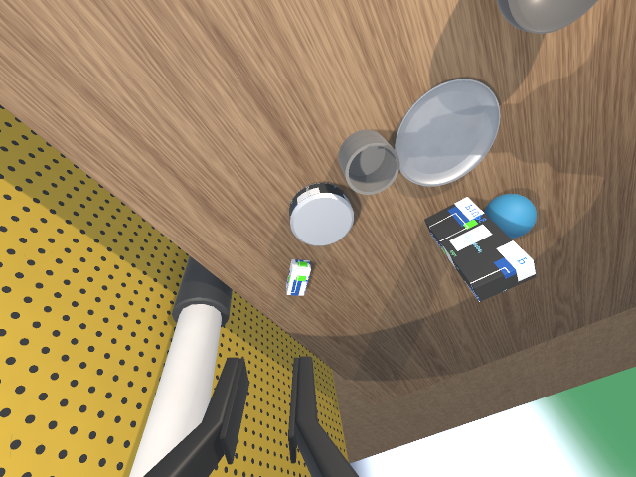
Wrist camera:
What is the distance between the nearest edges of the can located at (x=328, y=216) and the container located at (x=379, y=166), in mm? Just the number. 19
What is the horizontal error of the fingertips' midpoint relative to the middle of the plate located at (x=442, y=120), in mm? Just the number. 216
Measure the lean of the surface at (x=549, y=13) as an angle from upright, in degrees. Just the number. 30
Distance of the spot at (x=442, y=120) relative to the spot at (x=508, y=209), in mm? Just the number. 155
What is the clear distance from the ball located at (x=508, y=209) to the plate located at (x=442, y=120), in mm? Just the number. 66
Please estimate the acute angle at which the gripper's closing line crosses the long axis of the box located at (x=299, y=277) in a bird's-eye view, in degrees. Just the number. 77
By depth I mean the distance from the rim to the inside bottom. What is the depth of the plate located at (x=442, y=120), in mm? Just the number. 9
